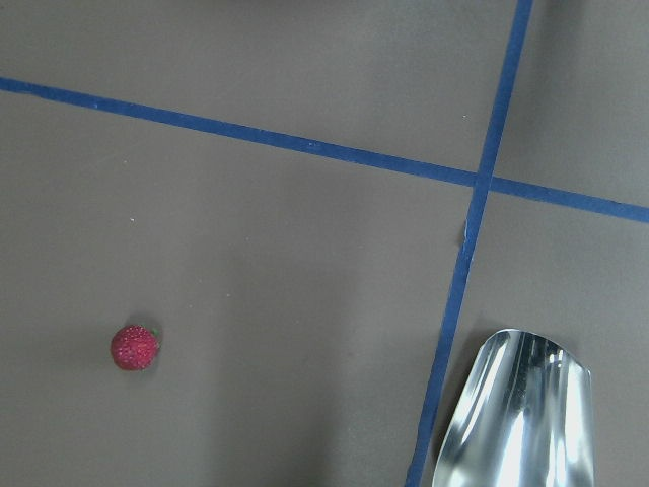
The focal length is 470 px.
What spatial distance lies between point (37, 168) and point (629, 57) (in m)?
0.430

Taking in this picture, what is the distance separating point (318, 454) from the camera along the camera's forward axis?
1.101 feet

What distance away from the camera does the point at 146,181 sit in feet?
1.135

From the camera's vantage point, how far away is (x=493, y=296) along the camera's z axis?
0.324 m

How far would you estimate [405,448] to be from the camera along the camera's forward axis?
1.083 feet

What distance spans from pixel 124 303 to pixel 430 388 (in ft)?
0.757

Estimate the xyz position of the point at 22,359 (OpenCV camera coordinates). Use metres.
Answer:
(-0.230, 0.090, 0.356)

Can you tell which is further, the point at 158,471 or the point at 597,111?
the point at 158,471

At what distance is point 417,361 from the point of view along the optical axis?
329 millimetres

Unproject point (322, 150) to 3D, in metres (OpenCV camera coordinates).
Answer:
(-0.002, -0.065, 0.334)

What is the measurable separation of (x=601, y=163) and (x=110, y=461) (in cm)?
41.1

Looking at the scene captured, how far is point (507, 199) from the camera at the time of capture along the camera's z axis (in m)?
0.323

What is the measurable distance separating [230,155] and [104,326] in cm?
15.8

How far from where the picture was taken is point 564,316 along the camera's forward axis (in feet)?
1.049

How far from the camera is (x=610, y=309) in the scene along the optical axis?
1.040 feet

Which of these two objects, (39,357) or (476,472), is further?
(39,357)

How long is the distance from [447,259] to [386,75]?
13.6 cm

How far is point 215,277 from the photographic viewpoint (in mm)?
342

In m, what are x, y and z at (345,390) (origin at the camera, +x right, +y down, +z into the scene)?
(0.014, 0.105, 0.334)

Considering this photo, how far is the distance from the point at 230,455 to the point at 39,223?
0.225 m

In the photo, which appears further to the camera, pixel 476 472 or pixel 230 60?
pixel 230 60
